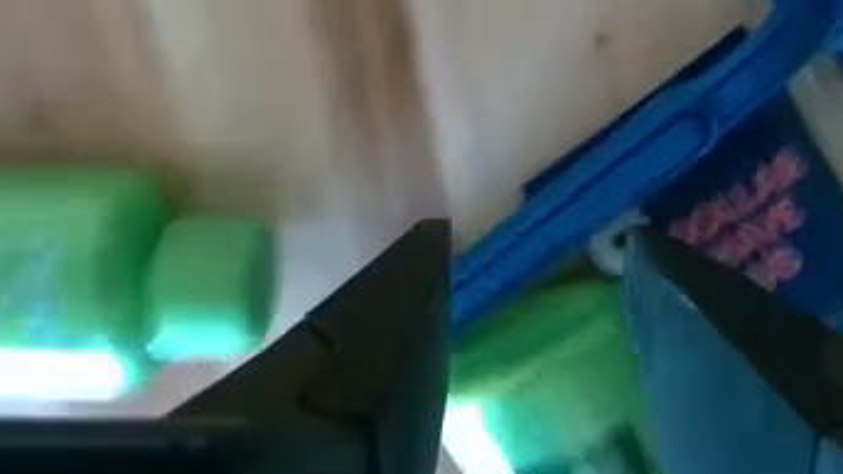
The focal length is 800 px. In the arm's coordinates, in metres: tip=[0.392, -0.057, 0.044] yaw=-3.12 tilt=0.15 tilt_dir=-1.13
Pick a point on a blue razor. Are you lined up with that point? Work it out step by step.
Blue razor: pixel (709, 116)
Where the gripper would land: (537, 220)
Error right in the image ≈ 0.026 m
Error up in the image ≈ 0.018 m
Image right, in the arm's axes = (cos(yaw), sin(yaw)) = (cos(-3.12), sin(-3.12)) = (-1.000, -0.022)
Image up, in the arm's axes = (-sin(yaw), cos(yaw)) = (0.022, -1.000)
Move = error right * image right + error up * image up = 0.026 * (-1.000, -0.022) + 0.018 * (0.022, -1.000) = (-0.026, -0.019) m
Goal = tip + move = (0.392, -0.057) + (-0.026, -0.019) = (0.366, -0.076) m
Length of the move = sqrt((-0.026)^2 + (-0.019)^2) = 0.032 m
Lined up (within 0.02 m)? 0.032 >= 0.02, so no
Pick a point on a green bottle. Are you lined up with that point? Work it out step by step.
Green bottle: pixel (564, 421)
Where the gripper would land: (537, 220)
Error right in the image ≈ 0.005 m
Error up in the image ≈ -0.033 m
Image right, in the arm's axes = (cos(yaw), sin(yaw)) = (cos(-3.12), sin(-3.12)) = (-1.000, -0.022)
Image up, in the arm's axes = (-sin(yaw), cos(yaw)) = (0.022, -1.000)
Move = error right * image right + error up * image up = 0.005 * (-1.000, -0.022) + (-0.033) * (0.022, -1.000) = (-0.006, 0.033) m
Goal = tip + move = (0.392, -0.057) + (-0.006, 0.033) = (0.386, -0.024) m
Length of the move = sqrt((-0.006)^2 + 0.033^2) = 0.034 m
Lined up (within 0.02 m)? 0.034 >= 0.02, so no
